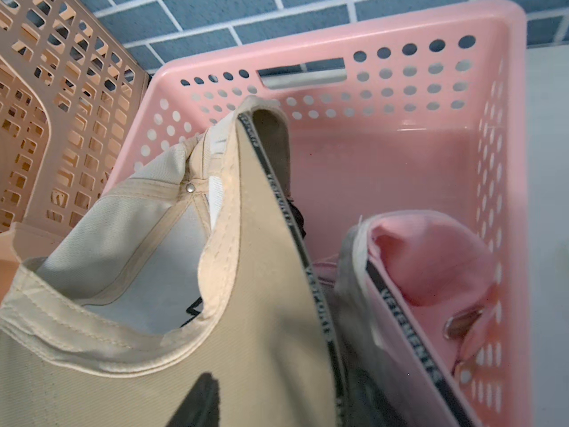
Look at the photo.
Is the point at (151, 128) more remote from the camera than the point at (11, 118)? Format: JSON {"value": false}
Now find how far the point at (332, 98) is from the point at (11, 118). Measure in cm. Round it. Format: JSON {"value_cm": 35}
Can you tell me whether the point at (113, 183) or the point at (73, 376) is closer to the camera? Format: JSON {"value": "point at (73, 376)"}
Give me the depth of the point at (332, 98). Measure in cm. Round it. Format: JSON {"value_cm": 25}
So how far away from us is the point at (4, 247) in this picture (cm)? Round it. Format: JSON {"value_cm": 24}
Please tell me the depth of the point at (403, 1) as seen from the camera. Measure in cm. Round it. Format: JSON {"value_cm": 25}
